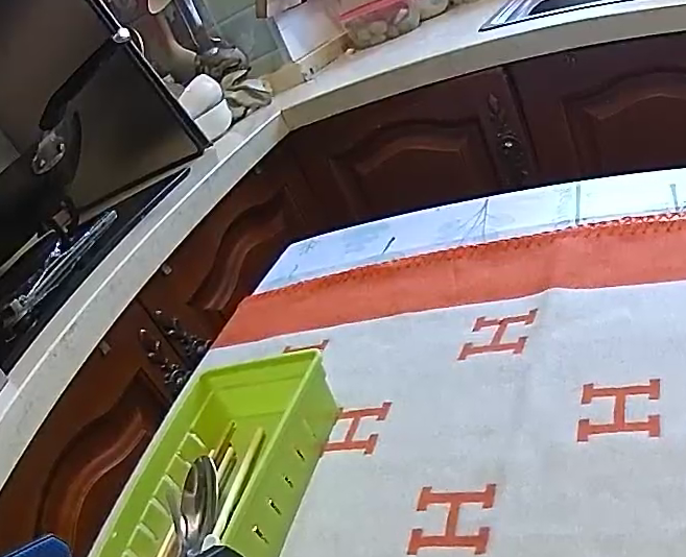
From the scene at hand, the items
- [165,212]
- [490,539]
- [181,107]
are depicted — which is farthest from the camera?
[181,107]

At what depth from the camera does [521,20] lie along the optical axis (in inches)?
35.19

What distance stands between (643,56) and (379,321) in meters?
0.546

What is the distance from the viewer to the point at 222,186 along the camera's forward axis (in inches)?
34.17

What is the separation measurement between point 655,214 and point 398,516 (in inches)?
12.99

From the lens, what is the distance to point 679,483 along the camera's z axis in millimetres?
270

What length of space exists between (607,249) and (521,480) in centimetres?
22.3

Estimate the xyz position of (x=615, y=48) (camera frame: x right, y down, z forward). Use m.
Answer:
(0.333, -0.325, 0.776)

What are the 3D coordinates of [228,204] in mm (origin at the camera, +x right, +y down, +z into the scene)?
(-163, -106, 896)

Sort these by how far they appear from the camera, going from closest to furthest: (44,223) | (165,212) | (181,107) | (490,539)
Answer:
(490,539) < (165,212) < (44,223) < (181,107)

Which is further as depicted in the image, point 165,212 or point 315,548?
point 165,212

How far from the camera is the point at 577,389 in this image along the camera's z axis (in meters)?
0.358

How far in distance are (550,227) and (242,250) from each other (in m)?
0.497

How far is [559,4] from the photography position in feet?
3.317

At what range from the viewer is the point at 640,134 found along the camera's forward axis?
822 mm

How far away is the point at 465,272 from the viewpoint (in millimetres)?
526

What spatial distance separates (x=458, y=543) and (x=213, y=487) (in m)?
0.170

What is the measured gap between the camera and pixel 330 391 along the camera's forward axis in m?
0.475

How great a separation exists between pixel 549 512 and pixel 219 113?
0.911 m

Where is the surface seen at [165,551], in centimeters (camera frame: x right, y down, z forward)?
(-13.2, 17.5, 40.7)

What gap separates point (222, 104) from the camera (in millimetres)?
1055

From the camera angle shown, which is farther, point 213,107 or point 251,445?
point 213,107

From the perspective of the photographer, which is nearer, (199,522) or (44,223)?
(199,522)
